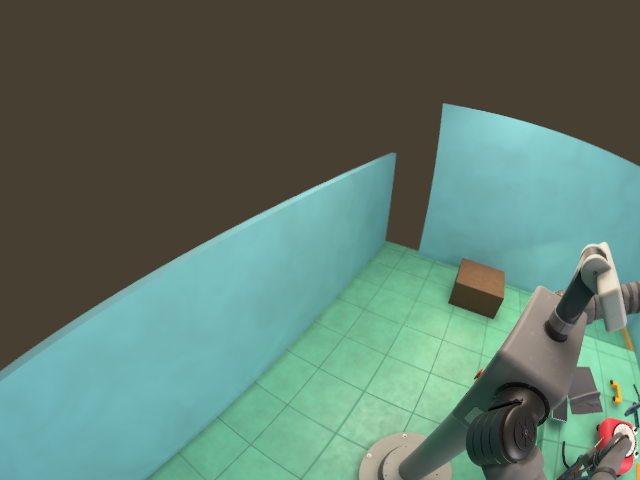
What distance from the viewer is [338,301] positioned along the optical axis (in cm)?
238.7

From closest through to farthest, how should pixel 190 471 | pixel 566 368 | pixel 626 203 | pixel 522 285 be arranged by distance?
pixel 566 368, pixel 190 471, pixel 626 203, pixel 522 285

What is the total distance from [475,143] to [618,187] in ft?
5.21

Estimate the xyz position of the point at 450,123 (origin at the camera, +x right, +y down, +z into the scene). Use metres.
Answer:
(1.244, -1.110, 2.249)

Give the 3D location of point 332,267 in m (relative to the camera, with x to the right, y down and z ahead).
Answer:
(0.099, 0.219, 2.171)

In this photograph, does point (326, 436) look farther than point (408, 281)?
No

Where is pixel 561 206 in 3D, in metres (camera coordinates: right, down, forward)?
(2.308, -0.320, 1.891)

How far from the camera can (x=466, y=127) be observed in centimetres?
217.6

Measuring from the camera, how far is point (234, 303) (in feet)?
4.26

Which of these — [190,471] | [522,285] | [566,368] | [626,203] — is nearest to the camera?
[566,368]

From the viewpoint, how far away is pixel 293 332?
193.2cm

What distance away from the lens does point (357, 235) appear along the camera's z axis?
7.972ft

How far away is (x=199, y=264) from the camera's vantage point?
1.04 metres

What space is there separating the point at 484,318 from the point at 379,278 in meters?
1.11

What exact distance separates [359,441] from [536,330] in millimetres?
1342

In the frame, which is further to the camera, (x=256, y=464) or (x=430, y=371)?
(x=430, y=371)

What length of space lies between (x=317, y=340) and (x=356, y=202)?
113.6cm

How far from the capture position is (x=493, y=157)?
214.4 cm

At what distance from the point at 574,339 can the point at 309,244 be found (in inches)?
59.83

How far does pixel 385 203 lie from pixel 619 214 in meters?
2.59

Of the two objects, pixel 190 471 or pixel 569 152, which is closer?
pixel 190 471

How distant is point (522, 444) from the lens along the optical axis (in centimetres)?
26.3

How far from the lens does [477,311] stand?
217.8 centimetres
